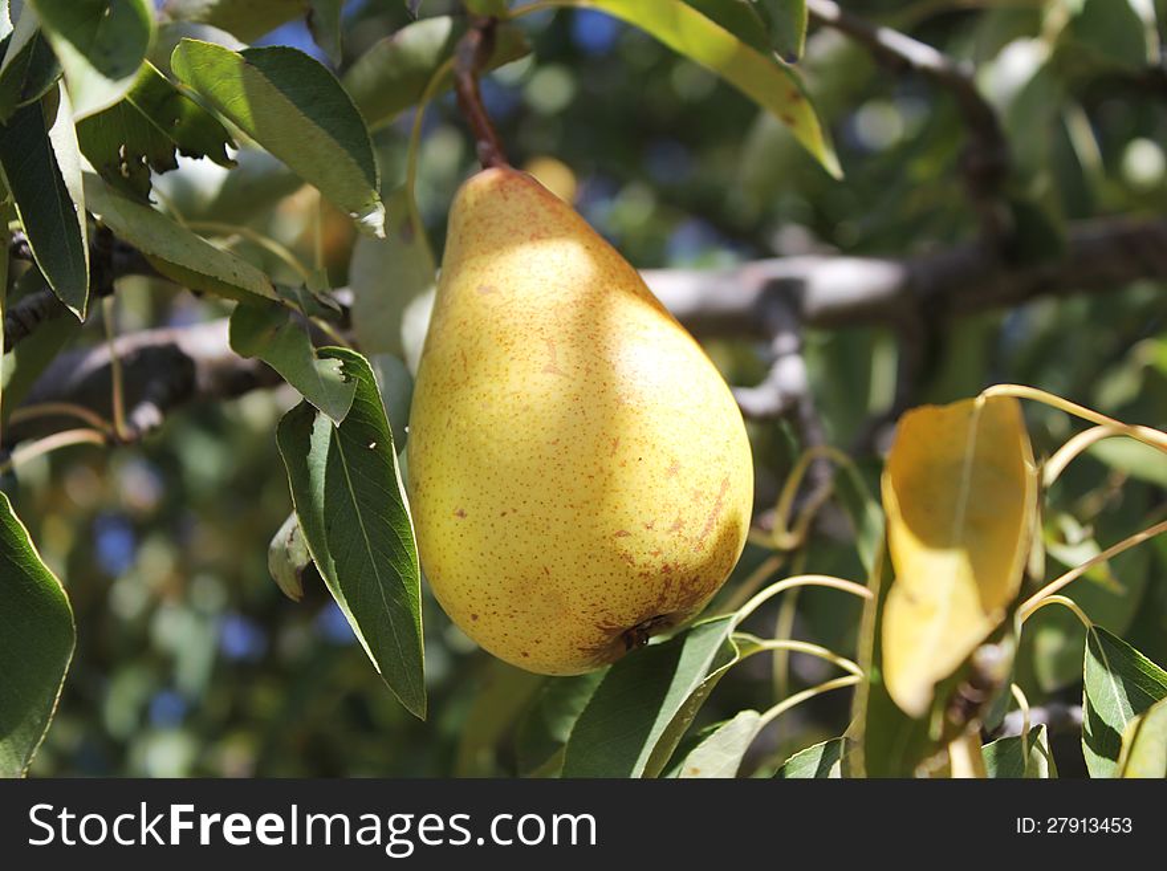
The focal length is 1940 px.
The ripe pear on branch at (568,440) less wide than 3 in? Yes
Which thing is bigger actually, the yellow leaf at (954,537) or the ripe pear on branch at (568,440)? In reality, between the yellow leaf at (954,537) and the ripe pear on branch at (568,440), the bigger object is the ripe pear on branch.
